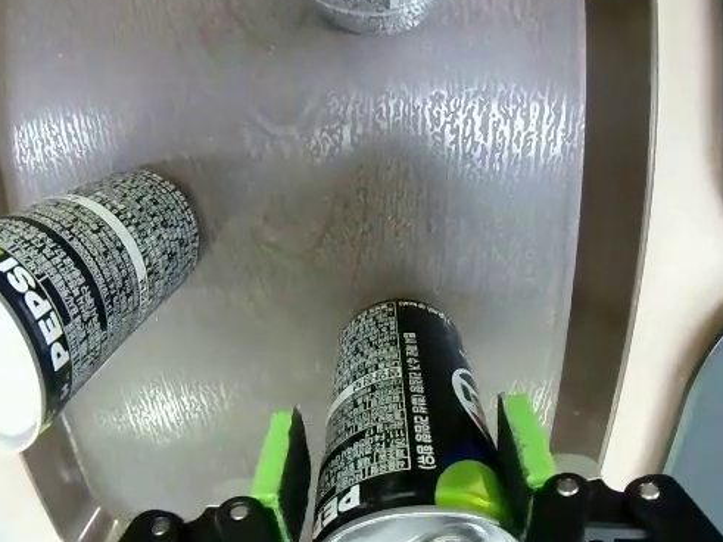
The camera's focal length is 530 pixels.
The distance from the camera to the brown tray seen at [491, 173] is 8 inches.
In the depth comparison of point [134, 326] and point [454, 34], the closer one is point [134, 326].
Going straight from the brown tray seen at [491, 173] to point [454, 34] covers 2 inches.
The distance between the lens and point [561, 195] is 8 inches.
